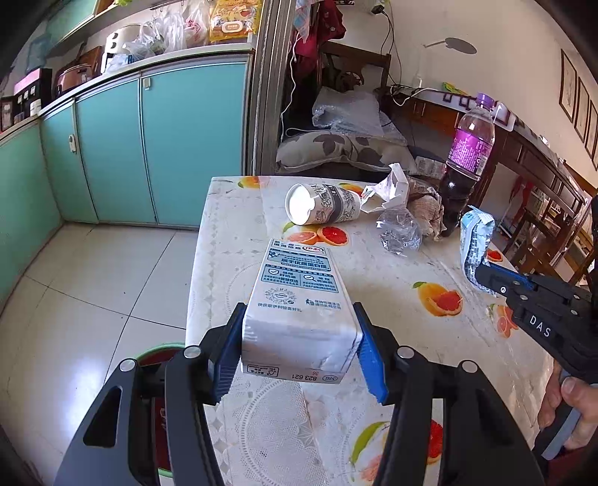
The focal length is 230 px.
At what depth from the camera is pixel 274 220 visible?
0.958 feet

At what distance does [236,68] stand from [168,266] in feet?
2.464

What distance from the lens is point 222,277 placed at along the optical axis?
20.9cm

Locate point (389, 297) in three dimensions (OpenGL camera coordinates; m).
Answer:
(0.091, -0.046, -0.219)

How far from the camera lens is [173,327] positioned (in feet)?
2.005

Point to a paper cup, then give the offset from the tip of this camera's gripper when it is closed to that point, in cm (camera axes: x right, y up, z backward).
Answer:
(321, 203), offset (2.6, 9.2, -13.8)

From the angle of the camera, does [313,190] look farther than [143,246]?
No

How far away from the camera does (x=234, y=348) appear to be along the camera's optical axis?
87 millimetres

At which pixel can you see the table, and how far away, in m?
(392, 284), 0.233 m

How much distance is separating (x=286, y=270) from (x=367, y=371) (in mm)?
74

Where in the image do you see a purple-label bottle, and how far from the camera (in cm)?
[467, 160], 24.8 cm

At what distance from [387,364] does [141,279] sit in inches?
35.83

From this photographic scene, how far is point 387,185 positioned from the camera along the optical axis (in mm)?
240

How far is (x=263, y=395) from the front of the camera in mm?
133

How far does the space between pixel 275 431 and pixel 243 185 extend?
0.336 meters

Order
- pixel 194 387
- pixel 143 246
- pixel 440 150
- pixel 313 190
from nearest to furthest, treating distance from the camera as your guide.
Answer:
pixel 194 387 < pixel 313 190 < pixel 143 246 < pixel 440 150

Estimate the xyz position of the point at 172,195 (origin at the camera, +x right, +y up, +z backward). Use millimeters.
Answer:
(-523, 233, -823)

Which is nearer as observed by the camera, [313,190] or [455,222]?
[313,190]

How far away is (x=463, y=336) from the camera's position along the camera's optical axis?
185mm

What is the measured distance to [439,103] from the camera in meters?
0.507
